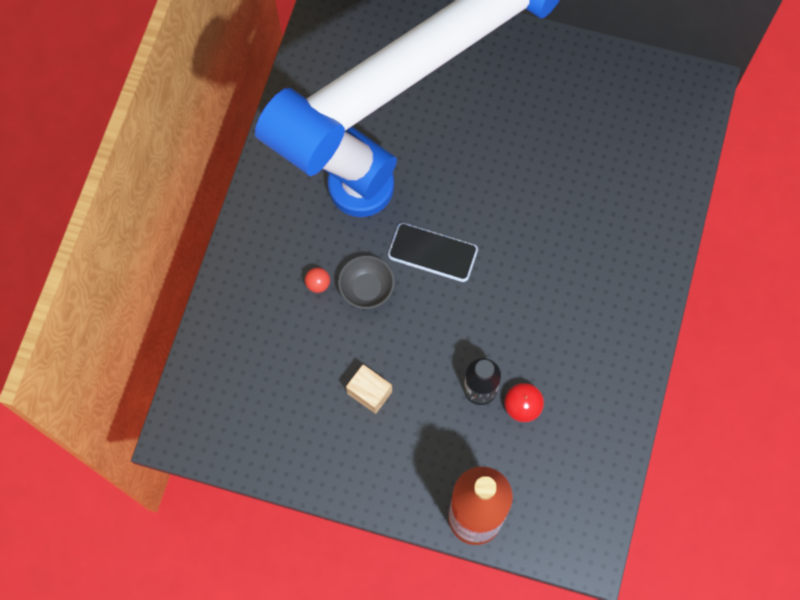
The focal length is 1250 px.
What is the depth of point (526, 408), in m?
2.059
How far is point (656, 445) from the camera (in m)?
2.831
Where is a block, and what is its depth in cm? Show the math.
Location: (369, 389)
Endpoints: (353, 378), (385, 400)
Apparent size = √((385 - 353)² + (400 - 378)²) = 39 px
Actual size ≈ 6.5 cm
Depth = focal length · actual size / apparent size = 1250 · 6.5 / 39 = 208.3 cm
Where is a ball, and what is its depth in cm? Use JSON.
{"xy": [317, 280], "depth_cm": 214.7}
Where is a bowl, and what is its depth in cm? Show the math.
Location: (366, 282)
Endpoints: (339, 282), (393, 282)
Apparent size = 393 - 339 = 54 px
Actual size ≈ 9.4 cm
Depth = focal length · actual size / apparent size = 1250 · 9.4 / 54 = 217.6 cm
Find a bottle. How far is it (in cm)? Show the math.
Location: (482, 381)
Endpoints: (465, 378), (498, 384)
Apparent size = √((498 - 465)² + (384 - 378)²) = 34 px
Actual size ≈ 5.3 cm
Depth = focal length · actual size / apparent size = 1250 · 5.3 / 34 = 194.9 cm
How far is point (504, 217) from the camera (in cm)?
222.4
